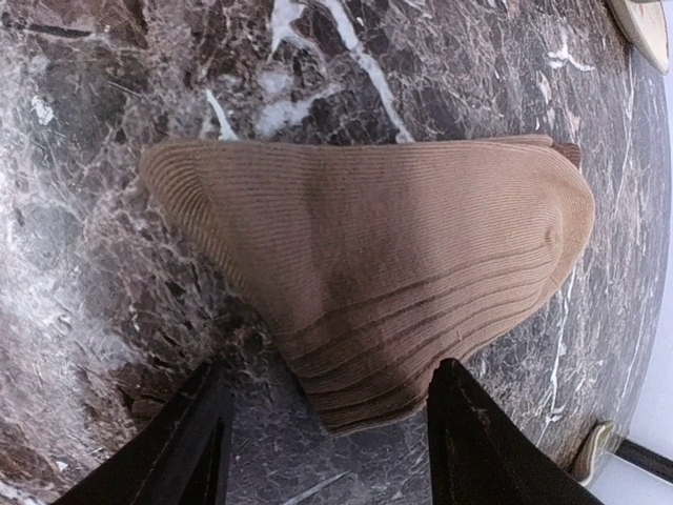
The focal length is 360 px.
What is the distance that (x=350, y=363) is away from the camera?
101 millimetres

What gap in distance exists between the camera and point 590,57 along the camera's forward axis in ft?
0.539

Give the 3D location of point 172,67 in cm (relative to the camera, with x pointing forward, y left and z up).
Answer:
(7.3, 3.7, 4.4)

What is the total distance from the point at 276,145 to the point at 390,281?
0.162ft

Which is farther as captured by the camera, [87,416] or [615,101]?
[615,101]

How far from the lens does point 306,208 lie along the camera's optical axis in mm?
89

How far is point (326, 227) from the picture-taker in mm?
92

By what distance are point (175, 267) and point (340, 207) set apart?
0.044 meters

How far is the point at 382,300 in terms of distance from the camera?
0.102m

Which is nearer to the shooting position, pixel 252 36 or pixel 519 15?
pixel 252 36

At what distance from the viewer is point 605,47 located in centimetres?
17.6

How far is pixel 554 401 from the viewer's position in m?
0.201

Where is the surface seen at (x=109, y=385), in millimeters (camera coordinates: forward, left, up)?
(78, 56, -34)

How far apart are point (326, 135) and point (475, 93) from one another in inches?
2.63

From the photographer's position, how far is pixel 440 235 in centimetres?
10.9

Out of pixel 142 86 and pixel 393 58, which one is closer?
pixel 142 86

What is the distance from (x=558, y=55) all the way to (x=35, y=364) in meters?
0.251

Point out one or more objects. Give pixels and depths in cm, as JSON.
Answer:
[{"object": "plain tan sock", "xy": [389, 264], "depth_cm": 10.2}]
